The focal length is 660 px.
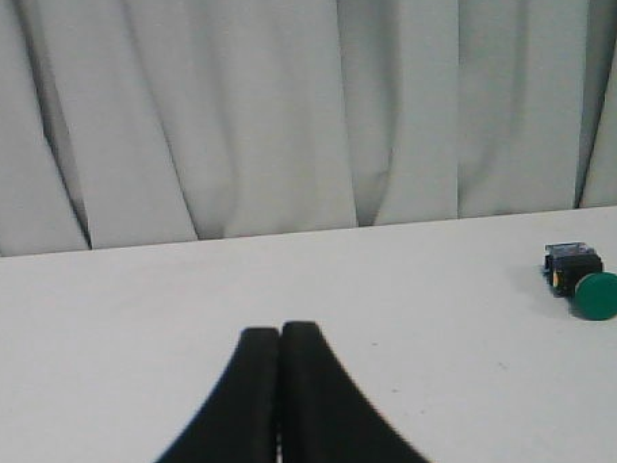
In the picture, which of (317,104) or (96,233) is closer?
(317,104)

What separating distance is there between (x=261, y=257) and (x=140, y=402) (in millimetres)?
221

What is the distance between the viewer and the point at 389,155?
662 millimetres

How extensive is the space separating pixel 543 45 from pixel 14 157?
0.514 metres

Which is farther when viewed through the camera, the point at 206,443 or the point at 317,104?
the point at 317,104

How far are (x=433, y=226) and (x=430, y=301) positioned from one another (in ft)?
0.485

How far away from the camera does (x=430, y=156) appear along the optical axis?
25.82 inches

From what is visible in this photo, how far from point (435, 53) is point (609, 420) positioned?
342 millimetres

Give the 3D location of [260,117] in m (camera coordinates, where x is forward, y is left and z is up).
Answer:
(0.640, 0.047, 0.111)

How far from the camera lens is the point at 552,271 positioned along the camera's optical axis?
550mm

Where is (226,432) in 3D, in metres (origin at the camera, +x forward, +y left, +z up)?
(0.083, 0.010, -0.025)

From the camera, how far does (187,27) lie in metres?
0.603

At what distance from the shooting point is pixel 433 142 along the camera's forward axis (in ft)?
2.125

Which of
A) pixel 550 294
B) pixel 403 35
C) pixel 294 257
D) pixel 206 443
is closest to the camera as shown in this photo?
pixel 206 443

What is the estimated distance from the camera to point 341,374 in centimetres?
10.1

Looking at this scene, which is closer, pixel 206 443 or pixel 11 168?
pixel 206 443

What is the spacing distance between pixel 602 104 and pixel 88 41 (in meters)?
0.483

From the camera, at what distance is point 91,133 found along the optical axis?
25.20 inches

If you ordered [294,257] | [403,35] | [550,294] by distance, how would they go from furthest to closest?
[294,257]
[403,35]
[550,294]

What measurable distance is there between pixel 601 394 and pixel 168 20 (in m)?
0.463

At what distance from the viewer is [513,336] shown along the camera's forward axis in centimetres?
50.0

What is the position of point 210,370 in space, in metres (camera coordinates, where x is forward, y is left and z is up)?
(0.492, 0.073, -0.102)

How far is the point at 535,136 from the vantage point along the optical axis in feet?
2.128
